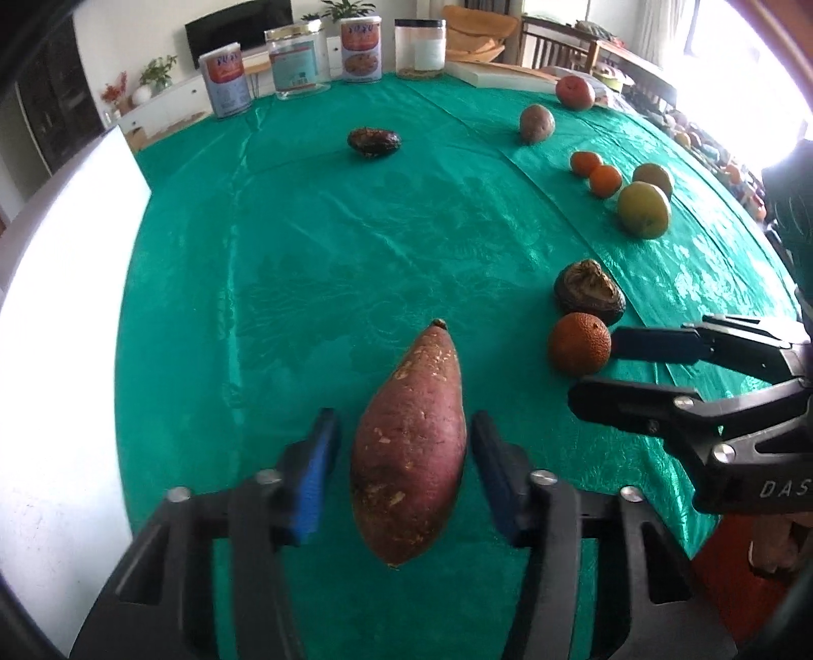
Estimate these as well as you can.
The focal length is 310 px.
### In OpenGL-style texture coordinates with v = 0 at the bottom of the image, which has the smaller v, the dark wrinkled fruit at (371, 143) or the long reddish-brown sweet potato?
the long reddish-brown sweet potato

### Reading the photo as a north-up map, which of the long reddish-brown sweet potato or the brown fruit at (580, 337) would you reach first when walking in from its southern edge?
the long reddish-brown sweet potato

### If this photo were flipped horizontally, which side of the long reddish-brown sweet potato would the brown fruit at (580, 337) appear on, left or right?
left

### If the image were rotated 90 degrees clockwise, would the dark wrinkled fruit at (371, 143) be above or below the brown fruit at (580, 337)?
above

### Would `dist(the dark wrinkled fruit at (371, 143)) > dist(the long reddish-brown sweet potato)` evaluate to true, with dist measured from the camera?
yes

